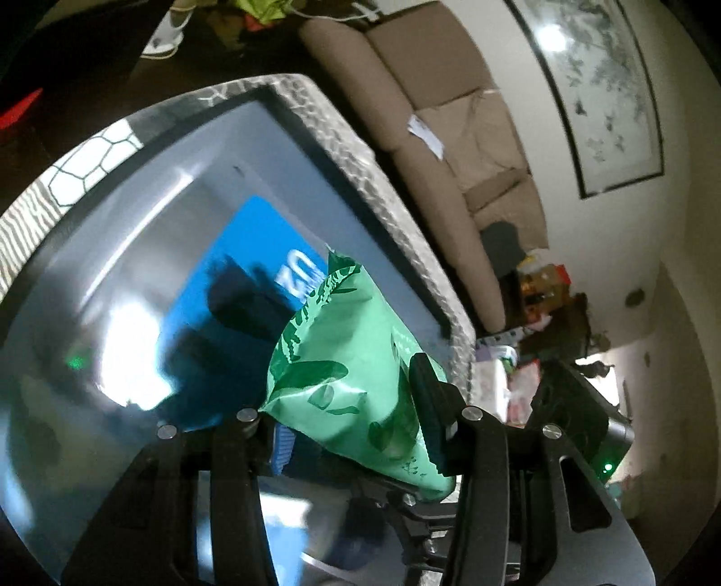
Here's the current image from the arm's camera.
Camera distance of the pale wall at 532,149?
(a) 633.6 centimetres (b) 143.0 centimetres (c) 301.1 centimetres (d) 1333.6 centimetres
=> (b)
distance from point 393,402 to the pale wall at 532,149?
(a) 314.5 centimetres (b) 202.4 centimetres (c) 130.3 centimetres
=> (b)
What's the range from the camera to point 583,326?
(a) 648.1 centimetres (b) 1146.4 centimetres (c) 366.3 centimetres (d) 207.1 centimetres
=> (d)
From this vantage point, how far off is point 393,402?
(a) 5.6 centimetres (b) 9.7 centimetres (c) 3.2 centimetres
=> (b)
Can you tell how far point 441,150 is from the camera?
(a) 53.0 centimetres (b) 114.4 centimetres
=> (b)
